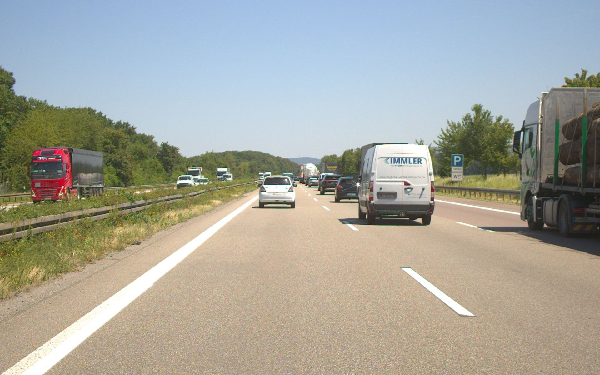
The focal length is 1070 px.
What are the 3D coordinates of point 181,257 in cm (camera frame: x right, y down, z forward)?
(-217, 135, 1985)

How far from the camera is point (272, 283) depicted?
1516cm

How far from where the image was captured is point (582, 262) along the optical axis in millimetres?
19469

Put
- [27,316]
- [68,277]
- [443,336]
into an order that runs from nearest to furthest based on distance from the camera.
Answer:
1. [443,336]
2. [27,316]
3. [68,277]

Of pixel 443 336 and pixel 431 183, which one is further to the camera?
pixel 431 183

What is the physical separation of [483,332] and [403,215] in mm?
20939

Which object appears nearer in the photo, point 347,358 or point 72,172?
point 347,358

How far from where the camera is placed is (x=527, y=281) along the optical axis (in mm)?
16145

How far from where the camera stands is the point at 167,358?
8876 mm

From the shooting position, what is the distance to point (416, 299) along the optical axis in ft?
43.4

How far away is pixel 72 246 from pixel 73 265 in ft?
8.97

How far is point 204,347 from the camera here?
9473 millimetres

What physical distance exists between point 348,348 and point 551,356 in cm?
175

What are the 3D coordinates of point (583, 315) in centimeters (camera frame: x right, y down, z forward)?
(318, 146, 1192)

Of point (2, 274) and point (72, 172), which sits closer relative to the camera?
point (2, 274)

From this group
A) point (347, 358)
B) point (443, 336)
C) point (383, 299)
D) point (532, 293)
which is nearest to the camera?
point (347, 358)

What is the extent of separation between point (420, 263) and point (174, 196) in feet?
69.4

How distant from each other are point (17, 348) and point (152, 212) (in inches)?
859

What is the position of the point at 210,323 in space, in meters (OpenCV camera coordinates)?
(-0.89, 1.42, 10.95)

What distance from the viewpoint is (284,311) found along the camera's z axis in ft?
39.8

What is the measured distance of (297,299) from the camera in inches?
516

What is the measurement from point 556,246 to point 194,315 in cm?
1407

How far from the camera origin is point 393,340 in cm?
1004
